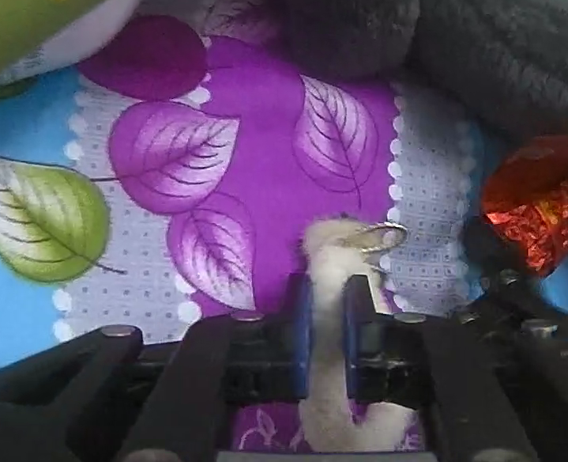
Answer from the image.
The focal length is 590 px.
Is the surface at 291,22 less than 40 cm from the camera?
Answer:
Yes.
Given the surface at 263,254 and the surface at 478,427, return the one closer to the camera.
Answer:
The surface at 478,427, I think.
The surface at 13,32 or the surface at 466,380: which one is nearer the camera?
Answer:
Closer: the surface at 466,380
